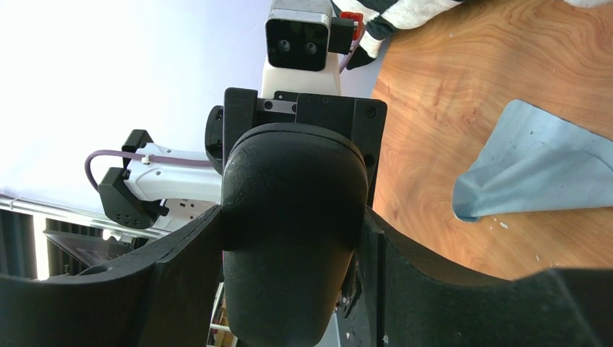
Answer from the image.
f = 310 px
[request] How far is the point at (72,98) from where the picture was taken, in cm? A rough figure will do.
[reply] 78 centimeters.
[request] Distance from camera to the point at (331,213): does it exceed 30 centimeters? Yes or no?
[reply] No.
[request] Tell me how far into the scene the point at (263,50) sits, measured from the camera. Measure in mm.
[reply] 724 millimeters.
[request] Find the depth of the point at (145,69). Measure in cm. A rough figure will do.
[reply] 75 centimeters.
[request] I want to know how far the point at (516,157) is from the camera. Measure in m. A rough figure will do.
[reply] 0.24 meters.
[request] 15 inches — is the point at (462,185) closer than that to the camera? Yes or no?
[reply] Yes.
